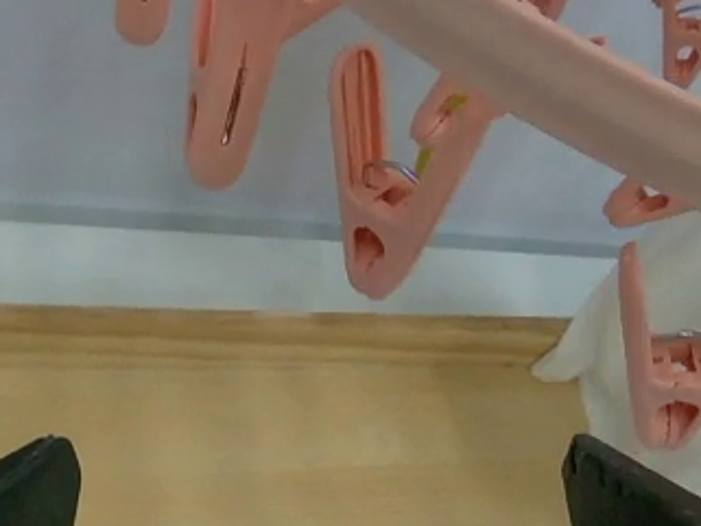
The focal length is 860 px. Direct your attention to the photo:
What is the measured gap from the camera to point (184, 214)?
70.5 centimetres

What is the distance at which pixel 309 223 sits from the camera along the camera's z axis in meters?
0.75

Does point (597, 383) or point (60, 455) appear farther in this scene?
point (597, 383)

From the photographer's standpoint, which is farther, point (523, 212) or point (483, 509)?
point (523, 212)

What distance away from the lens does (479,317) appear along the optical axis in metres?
0.66

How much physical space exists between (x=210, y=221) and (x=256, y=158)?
6.9 cm

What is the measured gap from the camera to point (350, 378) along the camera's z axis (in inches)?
24.86

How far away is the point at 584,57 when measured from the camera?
0.483 feet

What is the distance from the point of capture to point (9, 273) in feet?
1.96

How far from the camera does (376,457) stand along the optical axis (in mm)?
591

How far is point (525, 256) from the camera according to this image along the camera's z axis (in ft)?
2.68

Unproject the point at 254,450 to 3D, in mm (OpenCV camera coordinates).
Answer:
(-65, 126, 560)

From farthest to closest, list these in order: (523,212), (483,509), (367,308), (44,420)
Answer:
(523,212), (367,308), (483,509), (44,420)

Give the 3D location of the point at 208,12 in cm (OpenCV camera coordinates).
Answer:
(-3.7, -6.5, 22.7)

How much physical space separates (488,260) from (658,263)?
21.5 cm

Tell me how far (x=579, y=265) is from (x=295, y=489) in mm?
410

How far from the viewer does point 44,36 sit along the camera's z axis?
22.11 inches

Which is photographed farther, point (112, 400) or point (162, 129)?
point (162, 129)

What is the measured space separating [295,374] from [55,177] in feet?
0.78

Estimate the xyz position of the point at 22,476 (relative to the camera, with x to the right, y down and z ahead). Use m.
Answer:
(-0.048, 0.031, 0.121)

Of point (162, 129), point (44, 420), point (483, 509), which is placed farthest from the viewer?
point (162, 129)

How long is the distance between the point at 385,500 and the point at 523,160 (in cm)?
34.4

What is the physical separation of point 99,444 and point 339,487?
0.16 m
